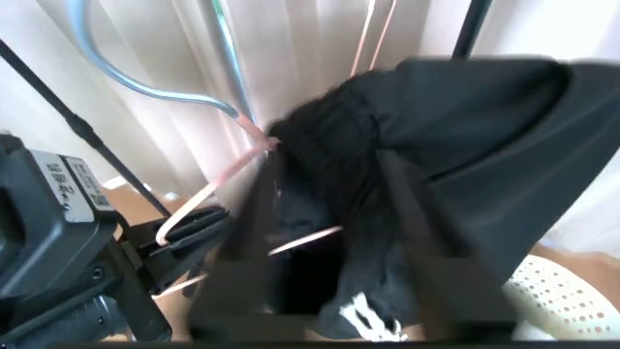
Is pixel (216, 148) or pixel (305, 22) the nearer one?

pixel (305, 22)

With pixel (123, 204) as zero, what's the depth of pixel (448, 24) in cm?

roughly -101.8 centimetres

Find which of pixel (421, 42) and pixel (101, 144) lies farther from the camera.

pixel (101, 144)

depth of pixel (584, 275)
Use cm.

roughly 123.1 centimetres

